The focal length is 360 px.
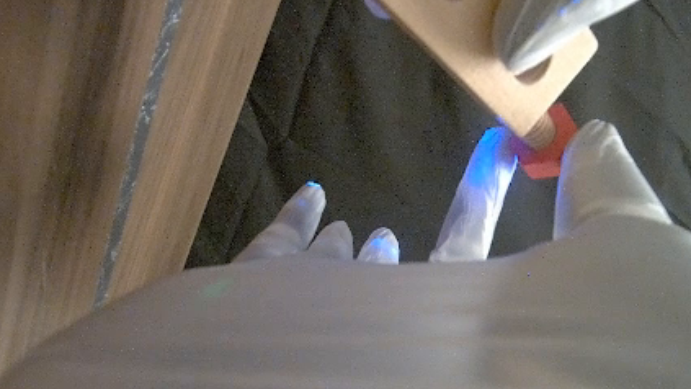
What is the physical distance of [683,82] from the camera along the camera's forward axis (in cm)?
46.7

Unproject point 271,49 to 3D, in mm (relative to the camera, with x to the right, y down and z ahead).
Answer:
(-82, -155, 468)

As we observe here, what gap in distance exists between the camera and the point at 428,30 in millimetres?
91

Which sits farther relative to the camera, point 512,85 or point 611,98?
point 611,98

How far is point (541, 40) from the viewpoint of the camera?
0.08 metres

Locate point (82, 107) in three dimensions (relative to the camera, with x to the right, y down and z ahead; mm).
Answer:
(-107, -32, 174)

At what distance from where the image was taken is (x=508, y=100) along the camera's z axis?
10.0cm

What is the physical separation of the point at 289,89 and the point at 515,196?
351 mm

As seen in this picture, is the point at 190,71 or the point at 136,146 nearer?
the point at 136,146

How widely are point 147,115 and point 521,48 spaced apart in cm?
22.1

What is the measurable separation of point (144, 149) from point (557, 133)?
240 mm

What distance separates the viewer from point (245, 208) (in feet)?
1.79

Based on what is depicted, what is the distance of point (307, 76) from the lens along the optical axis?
477 millimetres

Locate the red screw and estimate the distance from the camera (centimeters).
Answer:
[544,143], 11.7 centimeters

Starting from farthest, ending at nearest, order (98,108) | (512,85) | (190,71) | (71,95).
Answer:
1. (190,71)
2. (98,108)
3. (71,95)
4. (512,85)

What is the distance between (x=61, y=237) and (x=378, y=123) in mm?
363

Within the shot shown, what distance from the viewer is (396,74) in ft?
1.55

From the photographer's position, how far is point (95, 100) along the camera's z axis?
7.14 inches
